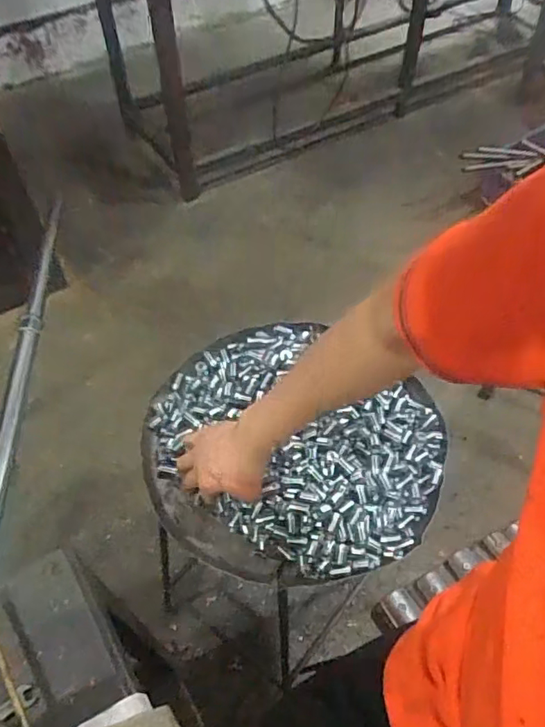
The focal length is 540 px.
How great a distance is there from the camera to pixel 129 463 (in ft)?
4.655

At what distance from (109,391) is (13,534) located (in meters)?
0.554

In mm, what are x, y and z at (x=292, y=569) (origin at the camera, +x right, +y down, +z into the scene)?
(23, 237, 576)

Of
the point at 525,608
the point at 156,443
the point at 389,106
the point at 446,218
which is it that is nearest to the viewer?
the point at 525,608

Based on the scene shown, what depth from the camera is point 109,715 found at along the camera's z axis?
40.0cm

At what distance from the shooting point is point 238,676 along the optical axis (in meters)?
1.036

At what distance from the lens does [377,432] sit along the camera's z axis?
2.164 ft

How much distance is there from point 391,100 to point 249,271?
103.8 centimetres

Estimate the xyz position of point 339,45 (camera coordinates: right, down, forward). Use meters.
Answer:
(0.290, -1.288, 2.641)

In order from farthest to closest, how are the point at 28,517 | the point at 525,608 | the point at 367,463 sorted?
1. the point at 28,517
2. the point at 367,463
3. the point at 525,608

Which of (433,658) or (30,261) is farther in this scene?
(30,261)

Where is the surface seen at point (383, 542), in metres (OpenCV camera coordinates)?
(0.130, 0.212, 0.594)

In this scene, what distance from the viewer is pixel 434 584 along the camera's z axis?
592 mm

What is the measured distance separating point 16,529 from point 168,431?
63.0 centimetres

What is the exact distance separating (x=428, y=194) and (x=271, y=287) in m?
0.623

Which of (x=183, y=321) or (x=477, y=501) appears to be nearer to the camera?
(x=477, y=501)

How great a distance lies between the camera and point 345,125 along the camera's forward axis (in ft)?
7.923

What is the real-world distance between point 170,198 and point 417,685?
1920 mm

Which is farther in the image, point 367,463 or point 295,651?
point 295,651

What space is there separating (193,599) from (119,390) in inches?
27.70

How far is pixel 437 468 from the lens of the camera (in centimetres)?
66.1

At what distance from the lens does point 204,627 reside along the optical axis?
110.2 cm

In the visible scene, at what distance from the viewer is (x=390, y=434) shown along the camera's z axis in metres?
0.664
